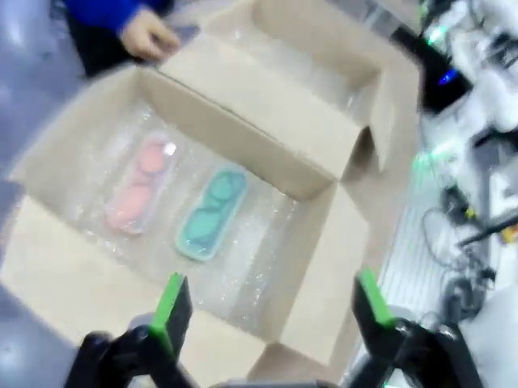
Could you tell me whether the mint green case near (211, 211) would fit into a gap 10 cm wide? (yes/no)

Yes

What depth would a depth sensor at the camera report for the pale pink case near (139, 184)?

43.0 cm

What's your best estimate of how long the mint green case near (211, 211) is?

15.5 cm

Calculate the distance from the pale pink case near (139, 184) to the bubble wrap near (244, 243).

18.8 cm

